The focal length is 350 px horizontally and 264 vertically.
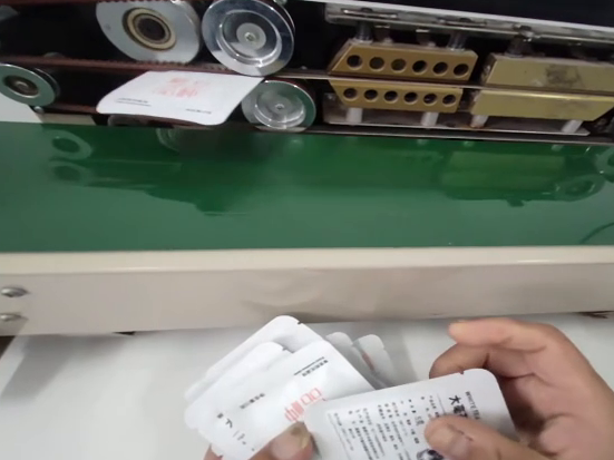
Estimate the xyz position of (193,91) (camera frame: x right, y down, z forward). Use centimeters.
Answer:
(-5.8, -9.7, 20.7)

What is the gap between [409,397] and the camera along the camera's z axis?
149 millimetres

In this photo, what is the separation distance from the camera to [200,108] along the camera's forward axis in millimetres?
195

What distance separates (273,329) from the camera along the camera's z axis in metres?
0.197

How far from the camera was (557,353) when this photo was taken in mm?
129

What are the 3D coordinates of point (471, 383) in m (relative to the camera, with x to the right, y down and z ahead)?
(0.073, 0.090, 0.144)

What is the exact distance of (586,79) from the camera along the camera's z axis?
21.7cm

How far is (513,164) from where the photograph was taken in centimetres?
29.7

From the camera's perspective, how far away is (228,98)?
0.668 ft

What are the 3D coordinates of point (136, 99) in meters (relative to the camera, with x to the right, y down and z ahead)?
(-0.084, -0.087, 0.202)

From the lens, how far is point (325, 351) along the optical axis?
0.576ft

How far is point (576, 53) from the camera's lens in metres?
0.232

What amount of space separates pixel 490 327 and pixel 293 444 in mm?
111
